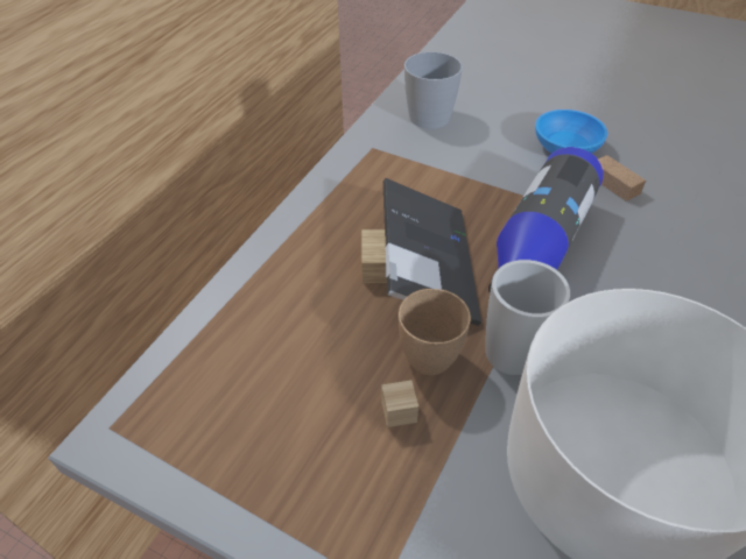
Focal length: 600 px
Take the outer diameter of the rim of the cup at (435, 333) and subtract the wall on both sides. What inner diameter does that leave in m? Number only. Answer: 0.06
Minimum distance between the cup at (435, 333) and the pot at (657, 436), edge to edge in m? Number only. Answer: 0.05
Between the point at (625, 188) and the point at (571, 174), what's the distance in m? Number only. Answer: 0.10
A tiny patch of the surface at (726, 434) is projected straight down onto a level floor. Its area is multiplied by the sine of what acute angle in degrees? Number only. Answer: 4
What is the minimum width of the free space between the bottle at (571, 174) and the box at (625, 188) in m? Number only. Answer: 0.03
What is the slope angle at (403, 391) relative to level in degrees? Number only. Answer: 0
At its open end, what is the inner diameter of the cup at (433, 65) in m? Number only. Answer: 0.07
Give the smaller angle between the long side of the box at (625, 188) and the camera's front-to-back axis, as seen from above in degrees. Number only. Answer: 33
